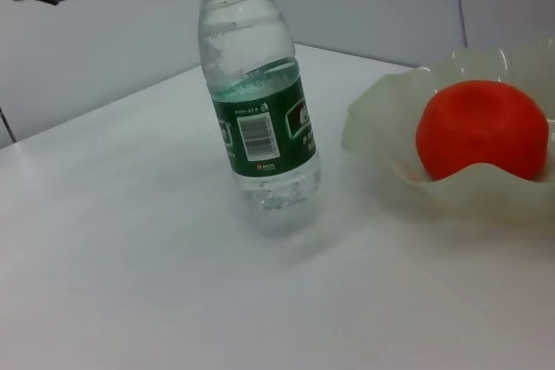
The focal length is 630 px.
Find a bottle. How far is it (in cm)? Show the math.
Pixel: (246, 47)
Endpoints: (210, 93), (298, 70)
Apparent span = √((298 - 210)² + (93 - 70)²) = 91 px
True span ≈ 6.1 cm
Distance from the camera = focal length · true span / apparent span = 630 · 6.1 / 91 = 42.2 cm
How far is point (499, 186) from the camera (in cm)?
37.2
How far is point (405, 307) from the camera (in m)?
0.361
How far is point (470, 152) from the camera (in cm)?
42.2
